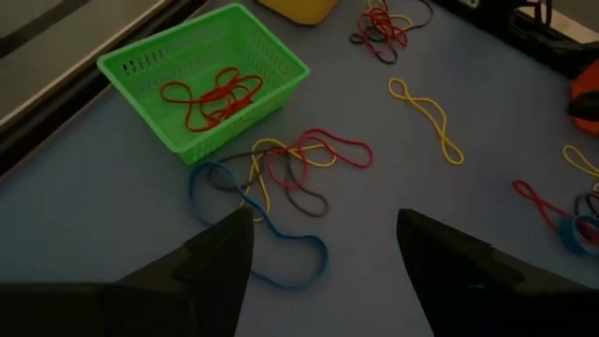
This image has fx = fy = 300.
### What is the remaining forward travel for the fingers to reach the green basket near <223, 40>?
Something like 258 mm.

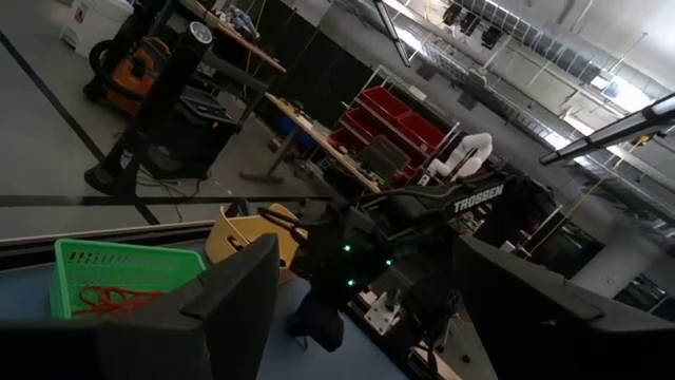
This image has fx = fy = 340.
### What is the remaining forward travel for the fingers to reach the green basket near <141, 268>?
Something like 245 mm.

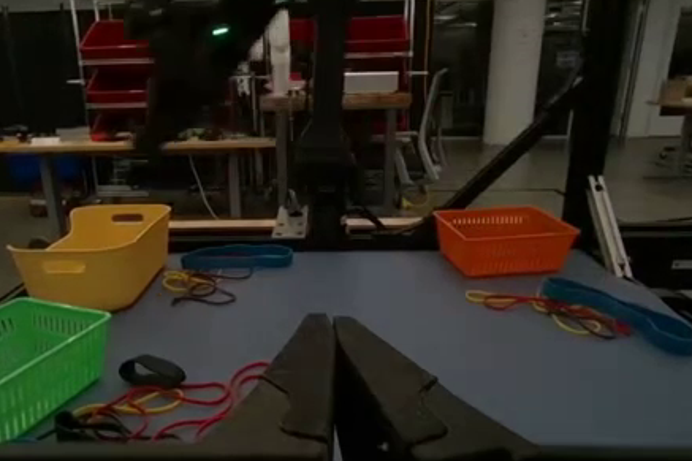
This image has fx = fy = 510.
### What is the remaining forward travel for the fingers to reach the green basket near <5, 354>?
Something like 304 mm.

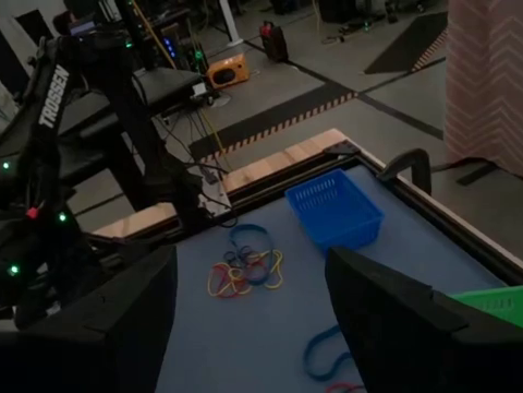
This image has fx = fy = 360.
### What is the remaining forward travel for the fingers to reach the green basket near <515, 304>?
Something like 221 mm.

